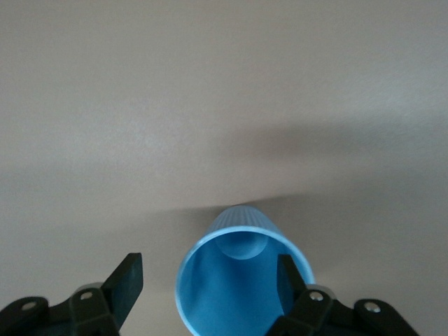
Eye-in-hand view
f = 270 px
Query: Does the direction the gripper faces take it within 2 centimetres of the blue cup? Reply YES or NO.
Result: NO
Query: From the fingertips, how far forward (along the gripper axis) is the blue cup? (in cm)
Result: 4.7 centimetres or so.
